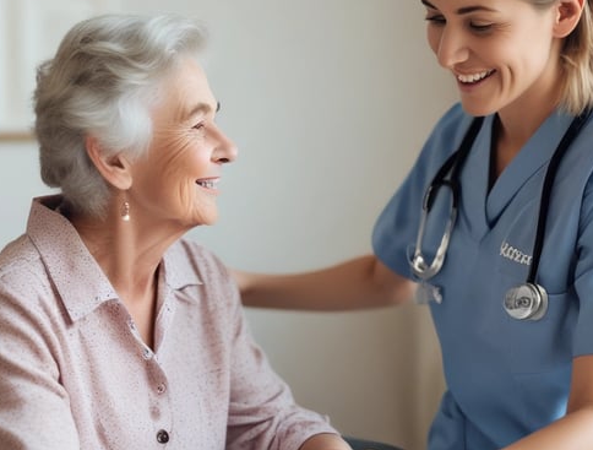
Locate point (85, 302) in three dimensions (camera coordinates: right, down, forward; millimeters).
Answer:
(-333, 122, 1680)

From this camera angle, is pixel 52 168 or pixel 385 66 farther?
pixel 385 66

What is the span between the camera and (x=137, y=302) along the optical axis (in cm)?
183

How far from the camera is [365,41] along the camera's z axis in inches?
98.7

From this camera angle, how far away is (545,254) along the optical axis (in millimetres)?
1705

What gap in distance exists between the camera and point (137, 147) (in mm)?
1740

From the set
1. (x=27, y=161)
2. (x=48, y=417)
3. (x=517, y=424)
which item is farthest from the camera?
(x=27, y=161)

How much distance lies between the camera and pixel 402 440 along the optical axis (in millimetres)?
2671

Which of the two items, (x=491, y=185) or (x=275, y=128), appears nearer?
(x=491, y=185)

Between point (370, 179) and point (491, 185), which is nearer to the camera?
point (491, 185)

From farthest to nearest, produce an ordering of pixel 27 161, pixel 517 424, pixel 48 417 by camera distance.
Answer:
pixel 27 161
pixel 517 424
pixel 48 417

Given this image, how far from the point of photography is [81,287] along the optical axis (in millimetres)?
1685

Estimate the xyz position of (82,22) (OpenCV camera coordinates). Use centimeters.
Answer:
(-35, -33, 172)

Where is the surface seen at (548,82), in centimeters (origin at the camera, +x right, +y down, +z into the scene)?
(42, -24, 179)

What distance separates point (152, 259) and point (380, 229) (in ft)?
1.72

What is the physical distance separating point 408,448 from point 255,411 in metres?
0.85

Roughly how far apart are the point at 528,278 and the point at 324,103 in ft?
3.03

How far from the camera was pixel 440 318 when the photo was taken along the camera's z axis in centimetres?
196

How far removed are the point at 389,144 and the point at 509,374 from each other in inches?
35.8

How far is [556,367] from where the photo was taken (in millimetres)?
1724

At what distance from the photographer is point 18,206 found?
2305 millimetres

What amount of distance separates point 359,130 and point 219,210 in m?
0.39

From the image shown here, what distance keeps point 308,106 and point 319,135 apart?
0.07 meters
